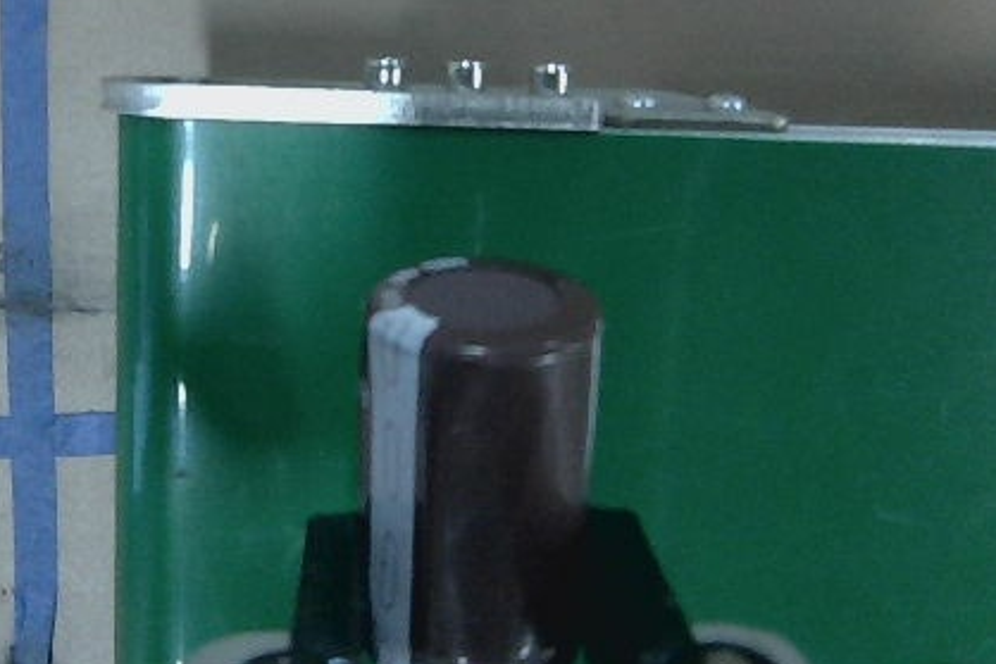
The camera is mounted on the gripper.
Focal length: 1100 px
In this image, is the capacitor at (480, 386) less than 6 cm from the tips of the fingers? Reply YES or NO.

YES

